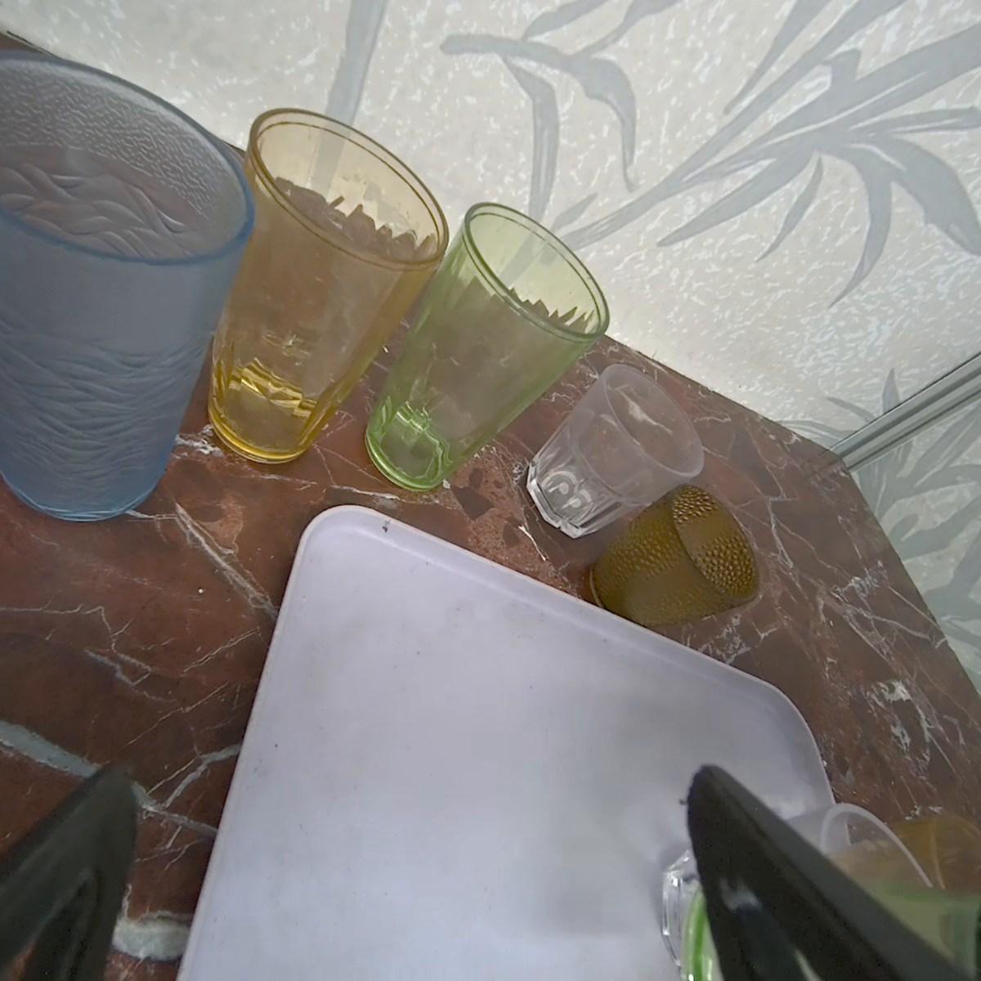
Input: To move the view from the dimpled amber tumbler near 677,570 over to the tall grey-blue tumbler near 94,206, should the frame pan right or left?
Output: Left
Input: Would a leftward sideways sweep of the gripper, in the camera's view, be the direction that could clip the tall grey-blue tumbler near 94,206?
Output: Yes
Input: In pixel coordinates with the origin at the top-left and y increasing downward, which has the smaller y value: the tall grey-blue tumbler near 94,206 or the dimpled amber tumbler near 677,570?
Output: The tall grey-blue tumbler
